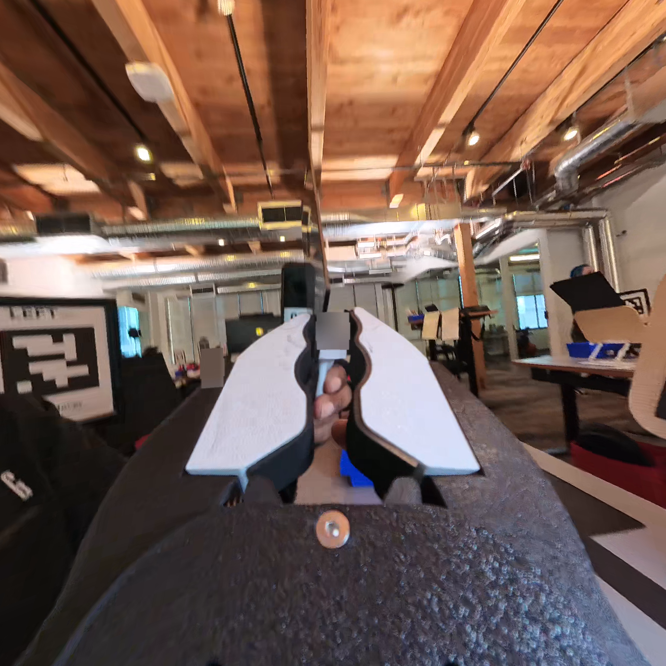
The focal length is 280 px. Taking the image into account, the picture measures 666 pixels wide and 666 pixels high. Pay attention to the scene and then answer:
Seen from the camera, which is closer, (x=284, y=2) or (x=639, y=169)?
(x=284, y=2)

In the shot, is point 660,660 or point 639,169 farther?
point 639,169

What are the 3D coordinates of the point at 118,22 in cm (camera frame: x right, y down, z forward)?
(-133.0, -192.8, 173.4)

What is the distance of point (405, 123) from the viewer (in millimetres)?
3236

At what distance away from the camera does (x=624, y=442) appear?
138.2 cm

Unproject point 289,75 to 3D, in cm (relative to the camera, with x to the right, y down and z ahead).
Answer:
(-39.4, -233.3, 252.8)

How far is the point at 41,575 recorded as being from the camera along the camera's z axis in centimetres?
27.3

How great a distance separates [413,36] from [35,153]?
3.95 meters

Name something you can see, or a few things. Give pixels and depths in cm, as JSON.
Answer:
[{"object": "rod", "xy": [323, 376], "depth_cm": 20.1}]

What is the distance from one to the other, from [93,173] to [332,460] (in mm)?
4052

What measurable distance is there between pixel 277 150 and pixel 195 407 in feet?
13.56

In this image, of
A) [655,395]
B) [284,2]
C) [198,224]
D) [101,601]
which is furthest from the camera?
[198,224]

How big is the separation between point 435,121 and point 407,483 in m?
3.65

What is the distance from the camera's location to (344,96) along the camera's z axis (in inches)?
109.98

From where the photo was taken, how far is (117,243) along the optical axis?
12.059 ft

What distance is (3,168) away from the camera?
3.16 meters

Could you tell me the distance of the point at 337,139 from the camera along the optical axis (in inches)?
133.49

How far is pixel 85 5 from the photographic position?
189.3 centimetres
